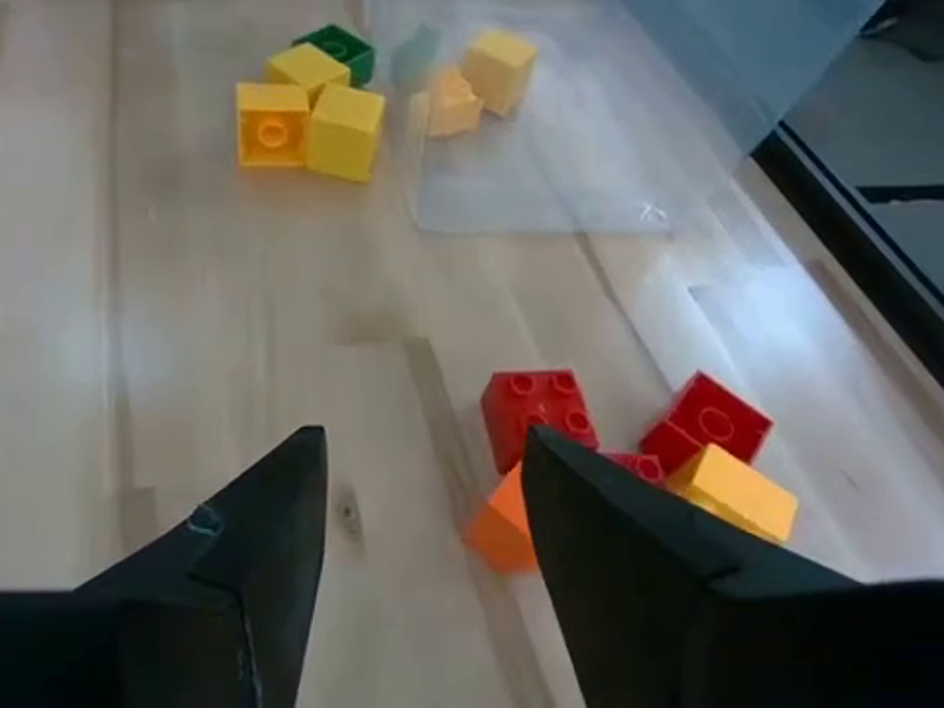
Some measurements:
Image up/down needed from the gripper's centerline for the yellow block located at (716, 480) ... down
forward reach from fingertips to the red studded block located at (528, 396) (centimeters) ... 10.9
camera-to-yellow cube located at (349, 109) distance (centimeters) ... 29.5
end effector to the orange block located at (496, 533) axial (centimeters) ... 6.8
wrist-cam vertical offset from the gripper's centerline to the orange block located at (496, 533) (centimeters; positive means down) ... 6.5
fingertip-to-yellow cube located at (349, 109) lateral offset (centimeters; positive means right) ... -2.5
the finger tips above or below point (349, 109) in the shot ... below
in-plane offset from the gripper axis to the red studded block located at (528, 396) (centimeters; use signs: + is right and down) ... (4.1, 3.8)
